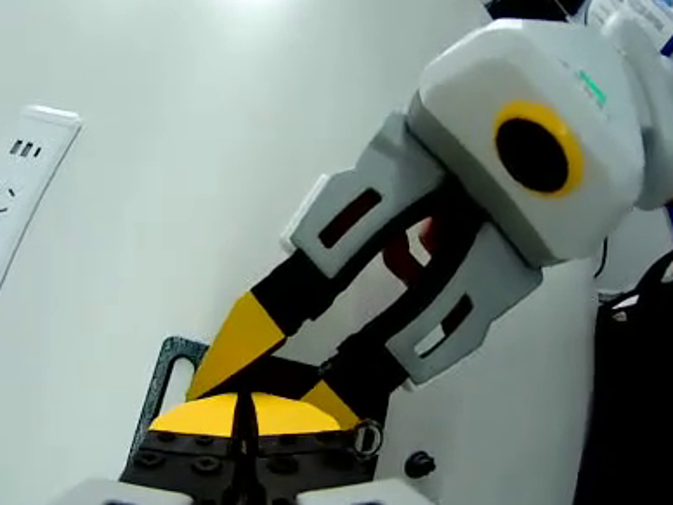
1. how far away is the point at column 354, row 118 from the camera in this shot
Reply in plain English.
The point at column 354, row 118 sits 30.9 cm from the camera.
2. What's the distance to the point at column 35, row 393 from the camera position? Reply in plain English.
Looking through the camera, the point at column 35, row 393 is about 13.5 cm away.
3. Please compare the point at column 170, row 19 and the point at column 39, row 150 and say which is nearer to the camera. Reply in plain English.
Of the point at column 170, row 19 and the point at column 39, row 150, the one in front from the camera's view is the point at column 39, row 150.
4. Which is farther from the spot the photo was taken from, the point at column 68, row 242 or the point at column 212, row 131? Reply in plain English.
From the camera's viewpoint, the farther of the point at column 68, row 242 and the point at column 212, row 131 is the point at column 212, row 131.
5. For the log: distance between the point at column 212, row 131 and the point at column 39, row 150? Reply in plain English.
Going straight from the point at column 212, row 131 to the point at column 39, row 150 covers 13.0 cm.
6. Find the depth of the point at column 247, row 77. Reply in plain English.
Looking through the camera, the point at column 247, row 77 is about 28.3 cm away.
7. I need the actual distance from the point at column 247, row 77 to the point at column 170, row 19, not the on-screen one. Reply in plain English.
The point at column 170, row 19 lies at a distance from the point at column 247, row 77 of about 11.5 cm.
